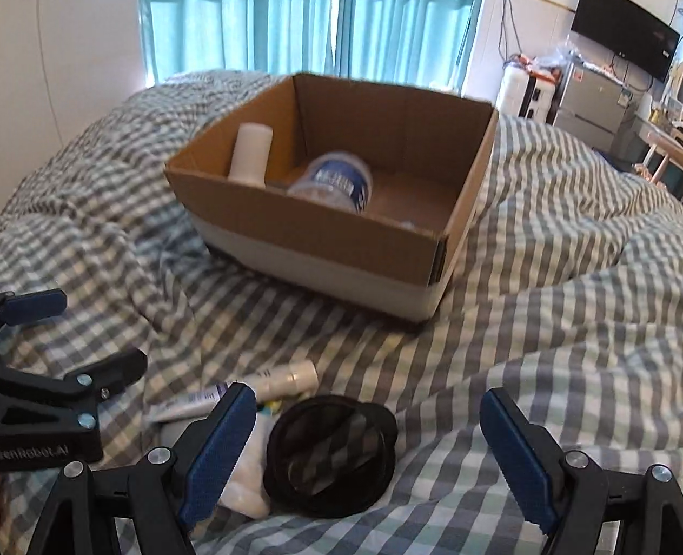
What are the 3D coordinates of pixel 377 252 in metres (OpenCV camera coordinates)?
(0.019, -0.014, 0.182)

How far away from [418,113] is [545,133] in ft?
0.998

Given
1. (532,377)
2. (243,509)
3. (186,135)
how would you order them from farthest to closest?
(186,135) > (532,377) > (243,509)

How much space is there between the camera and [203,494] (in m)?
0.064

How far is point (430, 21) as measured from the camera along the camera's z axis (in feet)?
5.421

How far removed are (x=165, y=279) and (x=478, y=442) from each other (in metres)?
0.255

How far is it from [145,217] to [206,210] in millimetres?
114

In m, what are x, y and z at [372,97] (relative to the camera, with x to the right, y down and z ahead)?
(0.027, -0.179, 0.296)

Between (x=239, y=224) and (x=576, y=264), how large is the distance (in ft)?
0.946

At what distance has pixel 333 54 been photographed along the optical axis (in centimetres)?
193.4

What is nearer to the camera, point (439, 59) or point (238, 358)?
point (238, 358)

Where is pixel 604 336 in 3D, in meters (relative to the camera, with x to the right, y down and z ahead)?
(0.175, 0.037, 0.170)

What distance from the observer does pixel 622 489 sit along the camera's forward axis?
0.152 feet

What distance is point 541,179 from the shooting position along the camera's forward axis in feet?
1.145

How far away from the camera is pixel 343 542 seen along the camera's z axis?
103 mm

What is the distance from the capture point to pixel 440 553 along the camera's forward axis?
8.4 cm

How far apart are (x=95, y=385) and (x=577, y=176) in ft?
1.777

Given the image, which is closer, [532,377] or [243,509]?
[243,509]

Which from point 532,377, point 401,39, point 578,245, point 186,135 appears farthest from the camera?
point 401,39

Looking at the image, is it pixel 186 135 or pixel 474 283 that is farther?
pixel 186 135

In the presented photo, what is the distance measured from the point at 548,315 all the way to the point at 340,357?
0.482ft

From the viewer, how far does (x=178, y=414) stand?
0.172m

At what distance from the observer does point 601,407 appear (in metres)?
0.117
